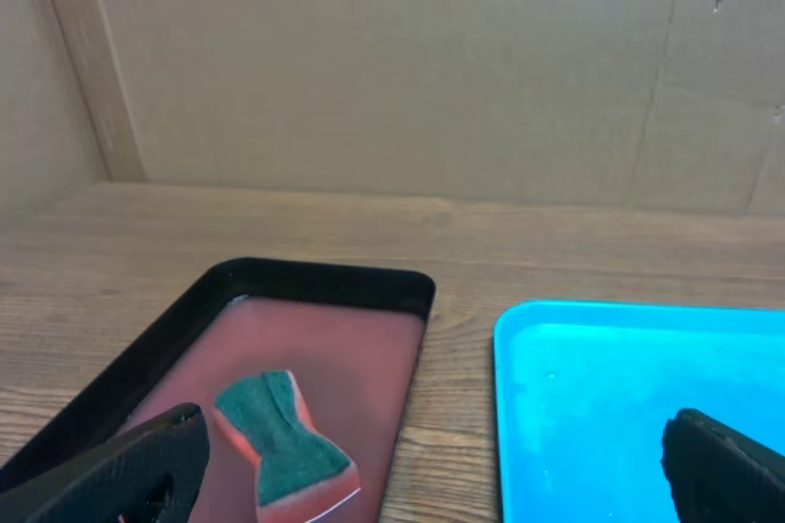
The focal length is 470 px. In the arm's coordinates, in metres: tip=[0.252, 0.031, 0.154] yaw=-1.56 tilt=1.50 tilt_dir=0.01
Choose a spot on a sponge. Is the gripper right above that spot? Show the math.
Sponge: pixel (306, 469)
Going straight down, the gripper lands: below the picture
Gap right in the picture ≈ -0.062 m
Gap up in the picture ≈ 0.087 m
Picture right, in the arm's axes = (cos(yaw), sin(yaw)) = (cos(-1.56), sin(-1.56)) = (0.011, -1.000)
Picture up, in the arm's axes = (-sin(yaw), cos(yaw)) = (1.000, 0.011)
Move = gap right × picture right + gap up × picture up = -0.062 × (0.011, -1.000) + 0.087 × (1.000, 0.011) = (0.086, 0.063) m
Goal = tip + move = (0.252, 0.031) + (0.086, 0.063) = (0.338, 0.094) m
Length of the move = √(0.086² + 0.063²) = 0.107 m
Lined up (within 0.02 m)? 0.107 ≥ 0.02, so no
